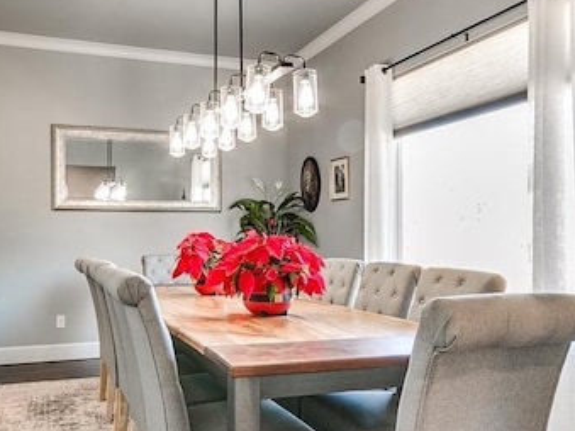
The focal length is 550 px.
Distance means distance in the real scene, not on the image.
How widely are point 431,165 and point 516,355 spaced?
108 inches

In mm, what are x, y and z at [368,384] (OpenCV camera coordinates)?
(234, 496, 1630)

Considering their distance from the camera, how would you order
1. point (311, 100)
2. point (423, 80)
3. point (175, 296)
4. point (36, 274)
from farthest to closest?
point (36, 274), point (423, 80), point (175, 296), point (311, 100)

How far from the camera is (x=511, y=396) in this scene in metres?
1.19

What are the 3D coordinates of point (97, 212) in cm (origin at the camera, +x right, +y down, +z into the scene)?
(-171, -2, 480)

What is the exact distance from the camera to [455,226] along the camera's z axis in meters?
3.58

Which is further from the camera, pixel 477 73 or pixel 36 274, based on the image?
pixel 36 274

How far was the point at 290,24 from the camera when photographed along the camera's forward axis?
4.54 meters

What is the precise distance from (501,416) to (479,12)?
268cm

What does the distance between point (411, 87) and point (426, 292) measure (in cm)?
187

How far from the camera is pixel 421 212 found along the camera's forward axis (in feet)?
12.7

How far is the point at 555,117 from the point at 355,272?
1188mm

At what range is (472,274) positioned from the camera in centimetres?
222

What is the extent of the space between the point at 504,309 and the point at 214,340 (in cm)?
92

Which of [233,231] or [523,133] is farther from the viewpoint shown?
[233,231]

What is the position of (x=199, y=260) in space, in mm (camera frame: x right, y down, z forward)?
(-446, 227, 2724)

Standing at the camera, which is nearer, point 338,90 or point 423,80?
point 423,80

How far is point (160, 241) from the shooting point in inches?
197

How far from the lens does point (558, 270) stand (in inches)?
103

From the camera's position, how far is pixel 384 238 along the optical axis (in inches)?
154

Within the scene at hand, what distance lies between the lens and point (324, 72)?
4.93m

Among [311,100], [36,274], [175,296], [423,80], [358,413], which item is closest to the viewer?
[358,413]

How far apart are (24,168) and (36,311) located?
1233 millimetres
